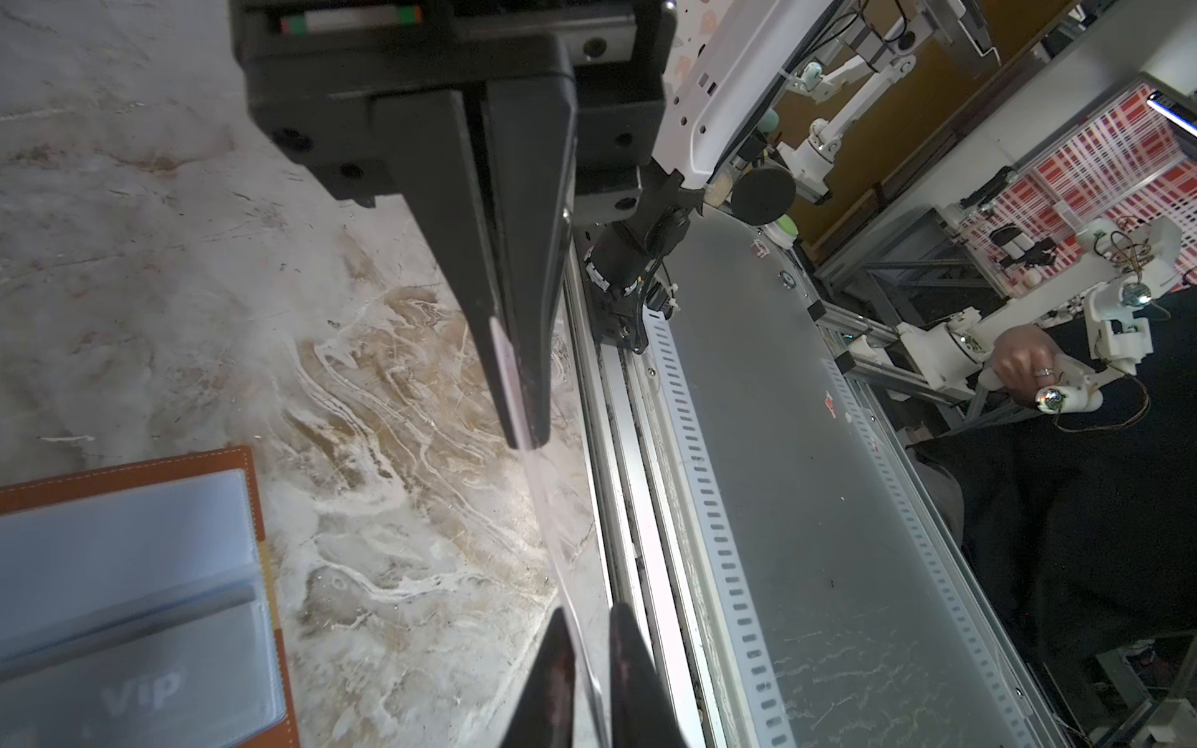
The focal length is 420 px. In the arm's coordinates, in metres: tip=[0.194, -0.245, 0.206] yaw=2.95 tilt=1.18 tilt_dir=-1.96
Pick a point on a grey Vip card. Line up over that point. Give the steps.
Grey Vip card: at (145, 686)
Spot straight below the gripper: (432, 707)
Gap right in the picture ≈ -0.124 m
Gap up in the picture ≈ 0.002 m
Picture right, in the arm's axes = (cos(yaw), sin(yaw)) = (cos(2.95), sin(2.95)) = (-0.982, 0.190)
Picture up, in the arm's axes = (-sin(yaw), cos(yaw)) = (-0.190, -0.982)
Move = gap right * picture right + gap up * picture up = -0.124 * (-0.982, 0.190) + 0.002 * (-0.190, -0.982) = (0.121, -0.026) m
New position = tip + move = (0.194, -0.245) + (0.121, -0.026) = (0.315, -0.271) m
Distance to move = sqrt(0.121^2 + (-0.026)^2) = 0.124 m
Lined up before moving (within 0.02 m)? 0.124 >= 0.02, so no
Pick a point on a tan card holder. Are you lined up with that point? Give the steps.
Tan card holder: at (117, 556)
Spot straight below the gripper: (432, 707)
Gap right in the picture ≈ -0.157 m
Gap up in the picture ≈ 0.050 m
Picture right, in the arm's axes = (cos(yaw), sin(yaw)) = (cos(2.95), sin(2.95)) = (-0.982, 0.190)
Picture up, in the arm's axes = (-sin(yaw), cos(yaw)) = (-0.190, -0.982)
Move = gap right * picture right + gap up * picture up = -0.157 * (-0.982, 0.190) + 0.050 * (-0.190, -0.982) = (0.145, -0.079) m
New position = tip + move = (0.194, -0.245) + (0.145, -0.079) = (0.339, -0.324) m
Distance to move = sqrt(0.145^2 + (-0.079)^2) = 0.165 m
Lined up (within 0.02 m)? 0.165 >= 0.02, so no
